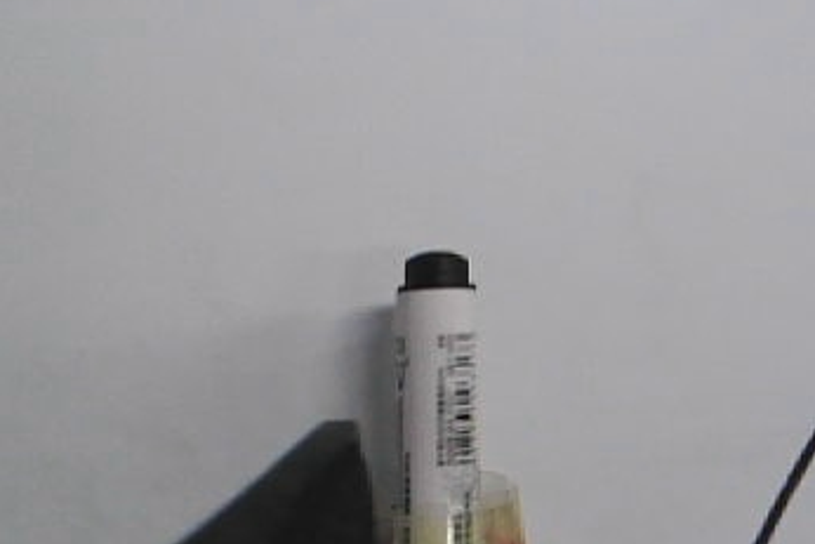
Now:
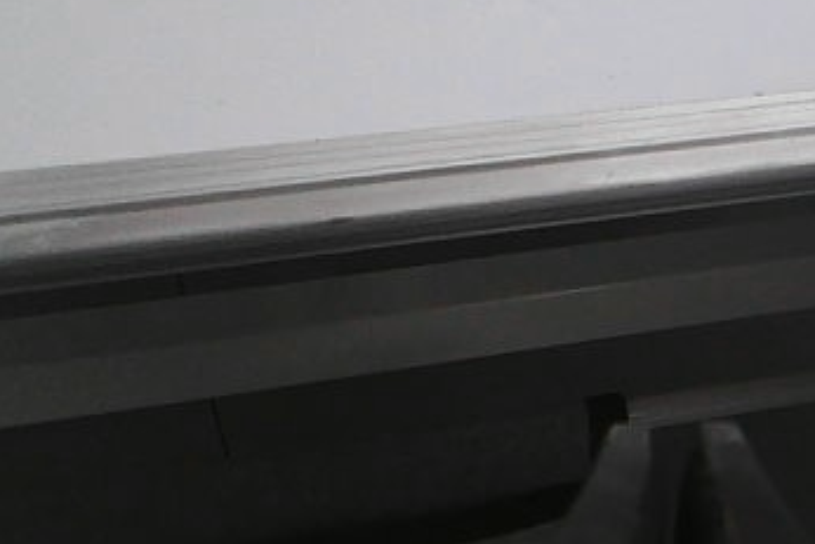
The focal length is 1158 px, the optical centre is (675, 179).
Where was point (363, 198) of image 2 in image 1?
out of view
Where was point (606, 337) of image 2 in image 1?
out of view
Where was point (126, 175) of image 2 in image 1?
out of view
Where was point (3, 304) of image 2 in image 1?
out of view
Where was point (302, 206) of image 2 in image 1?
out of view
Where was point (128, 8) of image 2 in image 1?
out of view
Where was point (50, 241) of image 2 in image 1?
out of view
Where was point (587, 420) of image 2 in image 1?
out of view
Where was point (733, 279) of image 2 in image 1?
out of view
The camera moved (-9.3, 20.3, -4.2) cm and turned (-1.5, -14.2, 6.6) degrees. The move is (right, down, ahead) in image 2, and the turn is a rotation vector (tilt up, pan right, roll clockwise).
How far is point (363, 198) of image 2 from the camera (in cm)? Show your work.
Same point in image 1: out of view, so can't triangulate
Estimated depth ≈ 23.2 cm
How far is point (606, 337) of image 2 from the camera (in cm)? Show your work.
Same point in image 1: out of view, so can't triangulate
Estimated depth ≈ 31.5 cm
